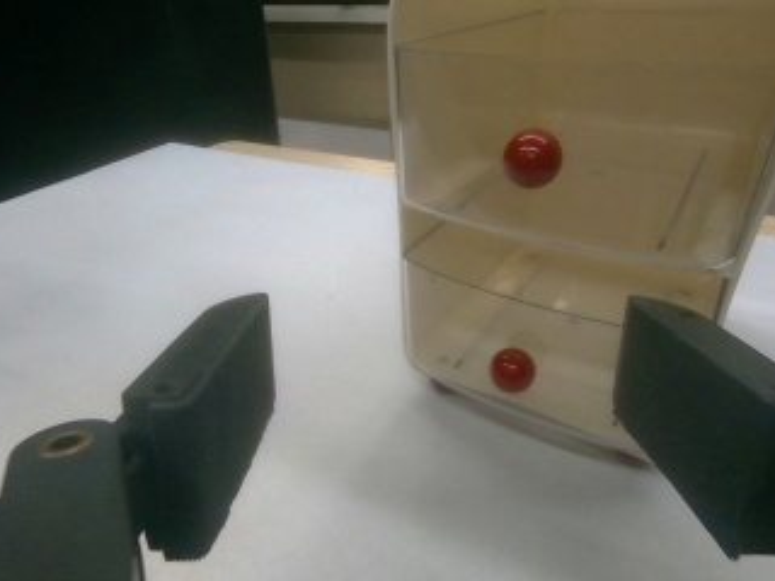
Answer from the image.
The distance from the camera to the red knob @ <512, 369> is 195 millimetres.
